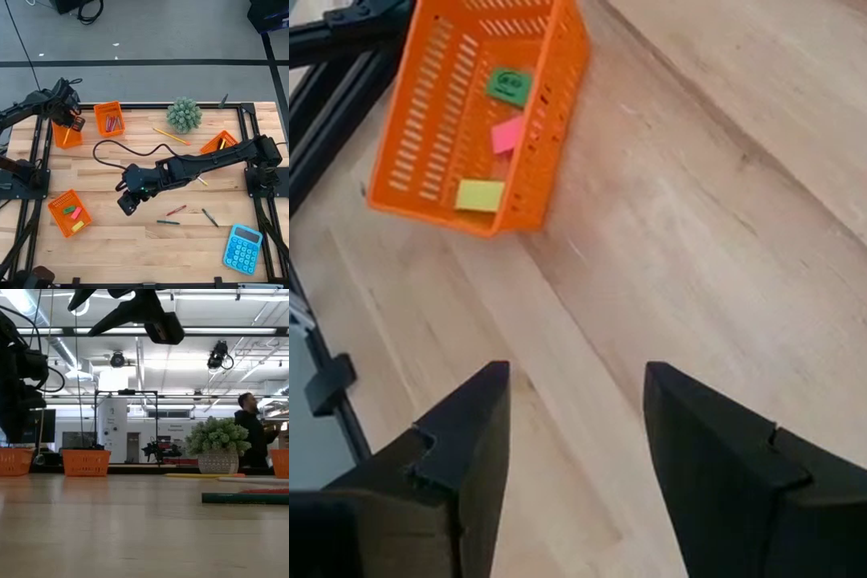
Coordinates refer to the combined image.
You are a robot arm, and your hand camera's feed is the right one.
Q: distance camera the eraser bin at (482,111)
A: Around 367 mm
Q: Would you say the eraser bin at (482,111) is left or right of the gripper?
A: Left
